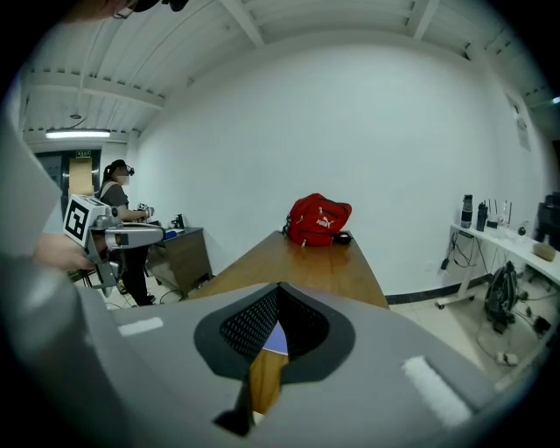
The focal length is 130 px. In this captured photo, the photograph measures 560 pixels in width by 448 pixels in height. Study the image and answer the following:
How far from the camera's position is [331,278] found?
0.431 metres

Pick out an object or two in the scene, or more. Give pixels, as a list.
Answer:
- person [115,189]

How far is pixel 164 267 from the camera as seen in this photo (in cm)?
112.6

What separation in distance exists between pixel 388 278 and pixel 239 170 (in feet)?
5.187

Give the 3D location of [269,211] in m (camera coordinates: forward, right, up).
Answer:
(1.081, -0.099, 0.086)

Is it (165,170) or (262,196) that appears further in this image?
(165,170)

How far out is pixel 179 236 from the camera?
3.688 ft

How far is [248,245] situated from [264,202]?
0.450 meters

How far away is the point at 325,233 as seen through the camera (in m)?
0.711

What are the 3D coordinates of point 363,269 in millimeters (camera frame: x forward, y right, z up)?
(446, 318, -186)

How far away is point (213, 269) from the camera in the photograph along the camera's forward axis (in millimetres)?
1487

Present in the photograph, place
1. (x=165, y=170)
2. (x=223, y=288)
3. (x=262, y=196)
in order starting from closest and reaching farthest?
(x=223, y=288) → (x=262, y=196) → (x=165, y=170)

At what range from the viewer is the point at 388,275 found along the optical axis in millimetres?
871

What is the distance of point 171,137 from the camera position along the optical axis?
1310 millimetres

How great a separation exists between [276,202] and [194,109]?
1.519 meters

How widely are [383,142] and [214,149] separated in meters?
1.433

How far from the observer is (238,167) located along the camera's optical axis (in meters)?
1.083
